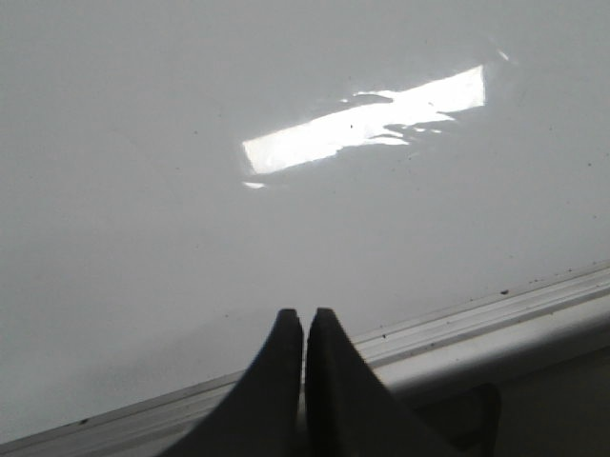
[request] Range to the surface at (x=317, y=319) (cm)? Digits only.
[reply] 10.8
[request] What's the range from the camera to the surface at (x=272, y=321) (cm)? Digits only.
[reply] 15.7
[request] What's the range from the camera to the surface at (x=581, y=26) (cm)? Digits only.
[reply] 19.0
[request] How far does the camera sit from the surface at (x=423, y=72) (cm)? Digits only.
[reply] 18.4
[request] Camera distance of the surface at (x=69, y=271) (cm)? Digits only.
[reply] 15.9
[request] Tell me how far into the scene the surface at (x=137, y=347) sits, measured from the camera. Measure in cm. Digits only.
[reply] 15.0
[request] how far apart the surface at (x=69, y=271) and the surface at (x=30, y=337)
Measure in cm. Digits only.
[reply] 2.3
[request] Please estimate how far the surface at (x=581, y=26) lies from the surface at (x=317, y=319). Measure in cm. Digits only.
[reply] 16.8
